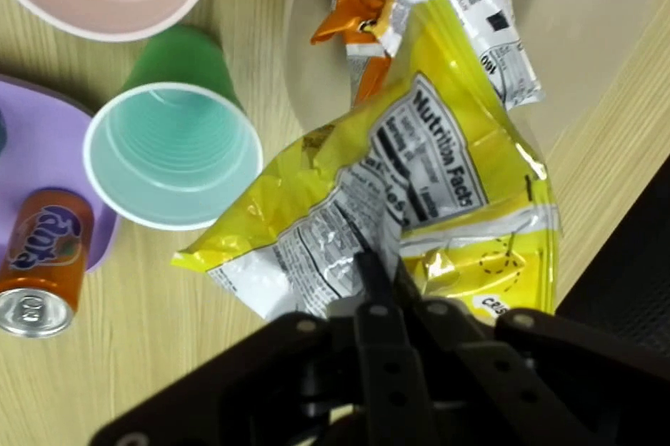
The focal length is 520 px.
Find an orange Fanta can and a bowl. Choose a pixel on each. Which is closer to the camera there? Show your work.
Orange Fanta can: pixel (48, 244), depth: about 37.3 cm
Bowl: pixel (593, 73), depth: about 33.3 cm
Comparison: 33.3 < 37.3
Closer: bowl
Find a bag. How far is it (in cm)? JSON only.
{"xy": [443, 152], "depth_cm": 14.9}
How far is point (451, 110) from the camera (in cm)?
14.6
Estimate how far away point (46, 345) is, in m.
0.565
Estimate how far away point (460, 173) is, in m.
0.149
